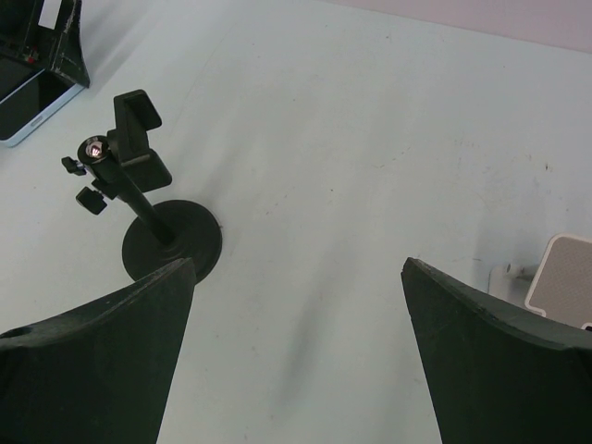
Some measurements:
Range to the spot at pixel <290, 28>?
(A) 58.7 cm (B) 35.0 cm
A
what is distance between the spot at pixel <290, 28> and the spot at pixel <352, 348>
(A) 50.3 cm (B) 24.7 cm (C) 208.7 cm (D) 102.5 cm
A
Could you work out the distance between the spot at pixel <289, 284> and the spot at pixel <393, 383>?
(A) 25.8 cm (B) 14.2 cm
B
